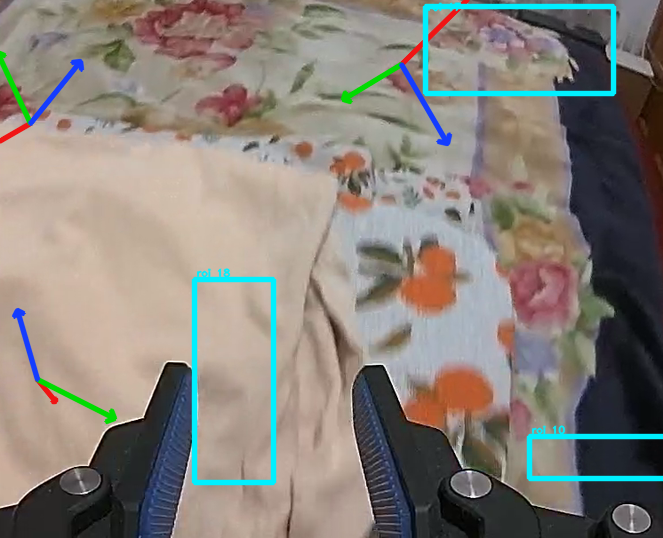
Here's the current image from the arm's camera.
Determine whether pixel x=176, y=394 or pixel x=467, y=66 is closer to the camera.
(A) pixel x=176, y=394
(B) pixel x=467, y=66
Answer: (A) pixel x=176, y=394
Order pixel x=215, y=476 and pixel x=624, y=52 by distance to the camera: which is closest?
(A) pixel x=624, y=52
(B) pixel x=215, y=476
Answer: (B) pixel x=215, y=476
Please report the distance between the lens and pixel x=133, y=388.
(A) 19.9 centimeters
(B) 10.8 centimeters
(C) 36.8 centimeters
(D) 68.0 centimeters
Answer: (A) 19.9 centimeters
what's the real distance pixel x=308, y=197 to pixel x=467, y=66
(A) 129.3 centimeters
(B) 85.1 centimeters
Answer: (B) 85.1 centimeters
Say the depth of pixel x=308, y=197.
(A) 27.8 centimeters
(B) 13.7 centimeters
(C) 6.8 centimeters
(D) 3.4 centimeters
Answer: (A) 27.8 centimeters
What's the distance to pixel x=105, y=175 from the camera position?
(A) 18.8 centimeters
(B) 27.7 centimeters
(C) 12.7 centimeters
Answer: (B) 27.7 centimeters
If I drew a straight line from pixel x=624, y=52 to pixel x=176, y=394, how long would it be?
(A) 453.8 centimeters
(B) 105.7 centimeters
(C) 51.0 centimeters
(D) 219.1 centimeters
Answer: (D) 219.1 centimeters
